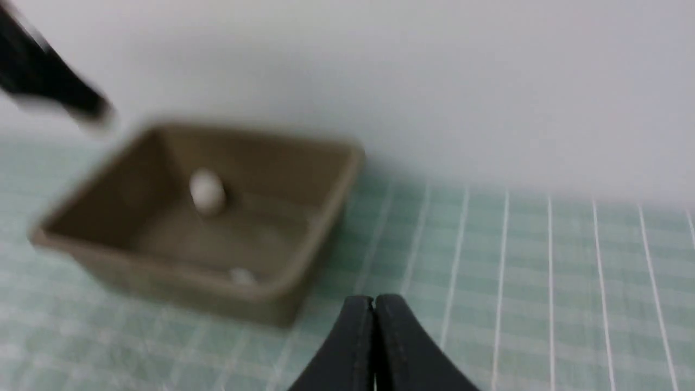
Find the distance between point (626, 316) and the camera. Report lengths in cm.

50.0 cm

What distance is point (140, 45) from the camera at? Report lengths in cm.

64.2 cm

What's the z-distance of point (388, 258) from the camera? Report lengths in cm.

61.2 cm

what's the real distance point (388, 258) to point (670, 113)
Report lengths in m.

0.347 m

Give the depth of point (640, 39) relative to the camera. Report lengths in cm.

47.9 cm

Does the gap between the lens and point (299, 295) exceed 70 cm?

no

